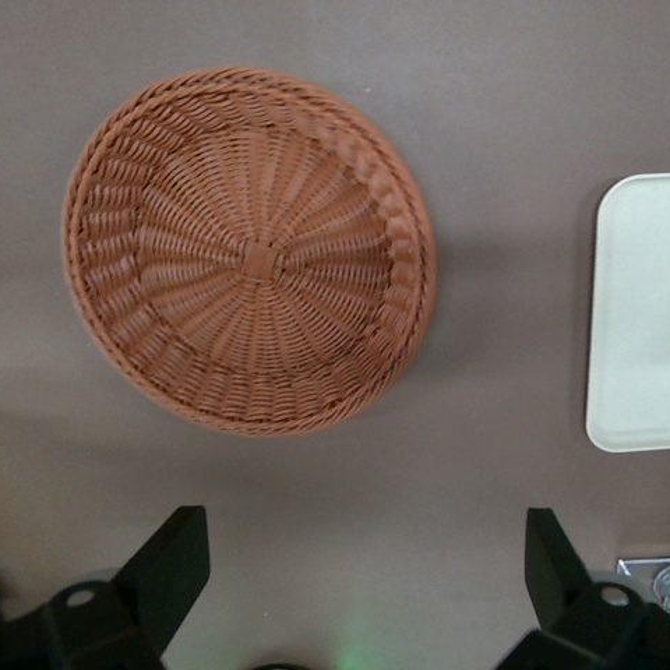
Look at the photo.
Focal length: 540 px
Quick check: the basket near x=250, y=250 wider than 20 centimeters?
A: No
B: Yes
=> B: Yes
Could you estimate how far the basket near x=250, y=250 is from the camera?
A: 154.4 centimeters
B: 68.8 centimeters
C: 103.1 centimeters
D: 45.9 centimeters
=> D: 45.9 centimeters
